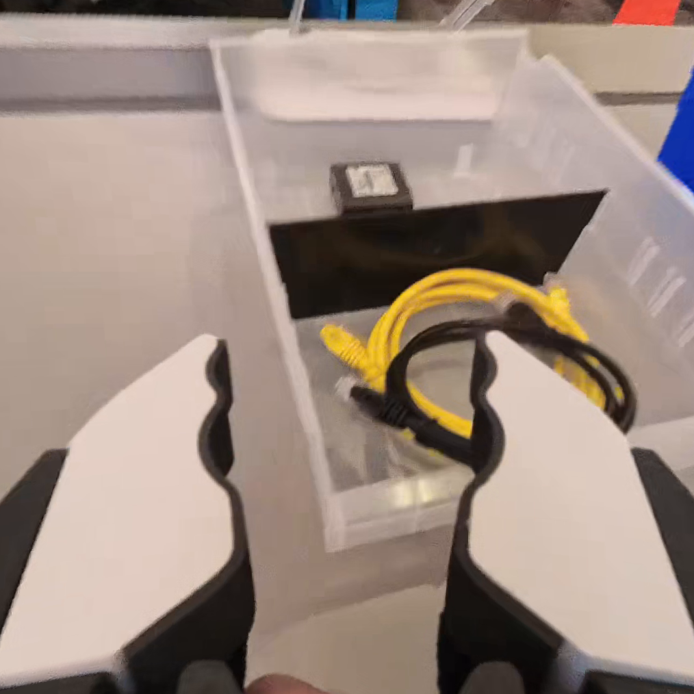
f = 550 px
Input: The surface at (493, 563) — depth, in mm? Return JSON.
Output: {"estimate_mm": 70}
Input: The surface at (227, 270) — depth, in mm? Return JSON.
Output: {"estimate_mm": 364}
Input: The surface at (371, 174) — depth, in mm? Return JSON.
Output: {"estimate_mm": 406}
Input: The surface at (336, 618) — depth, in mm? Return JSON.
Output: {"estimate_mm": 232}
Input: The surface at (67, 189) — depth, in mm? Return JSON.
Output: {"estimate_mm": 404}
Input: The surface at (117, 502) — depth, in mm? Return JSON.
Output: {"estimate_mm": 80}
